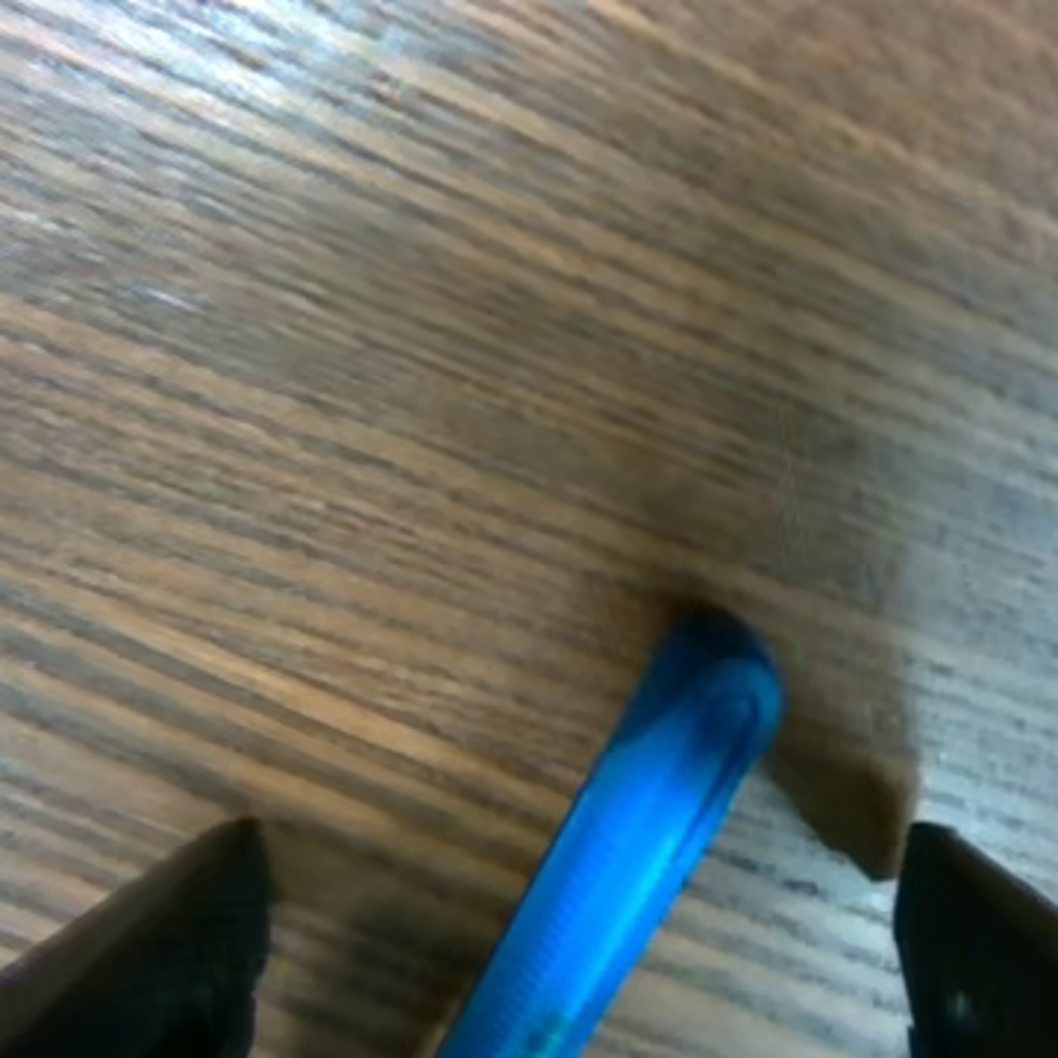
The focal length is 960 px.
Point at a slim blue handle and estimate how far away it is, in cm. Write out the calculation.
Position in the image: (689, 739)
Endpoints: (566, 826), (676, 888)
Span in the image = sqrt((676 - 566)^2 + (888 - 826)^2) = 126 px
Physical span ≈ 1.1 cm
Distance from the camera = focal length * physical span / span in the image = 960 * 1.1 / 126 = 8.4 cm
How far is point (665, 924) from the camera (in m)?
0.101
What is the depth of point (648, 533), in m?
0.082
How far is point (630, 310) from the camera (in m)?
0.075
